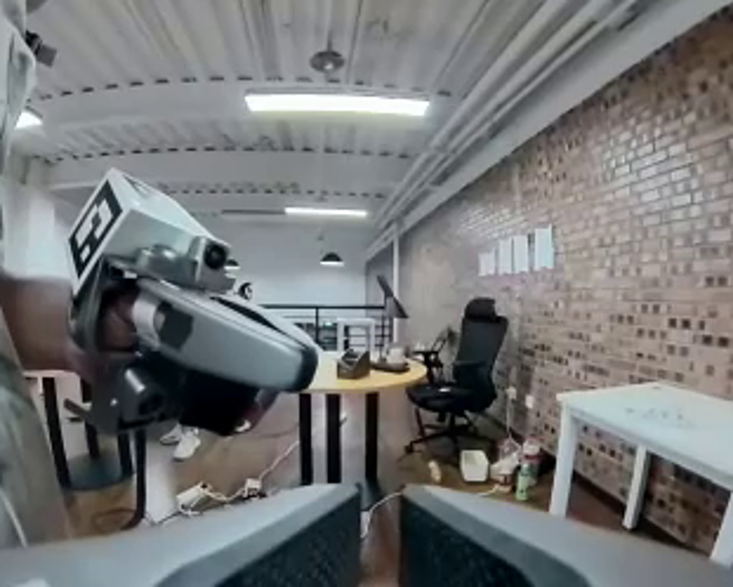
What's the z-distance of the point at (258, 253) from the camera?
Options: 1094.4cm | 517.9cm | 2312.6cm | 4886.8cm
517.9cm
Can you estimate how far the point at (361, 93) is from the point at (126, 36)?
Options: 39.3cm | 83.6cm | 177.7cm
177.7cm
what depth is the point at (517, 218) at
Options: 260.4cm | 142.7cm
260.4cm
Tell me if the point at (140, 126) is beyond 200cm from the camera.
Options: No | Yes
Yes
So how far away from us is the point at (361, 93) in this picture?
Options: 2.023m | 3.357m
2.023m
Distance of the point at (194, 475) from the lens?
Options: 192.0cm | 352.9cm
192.0cm
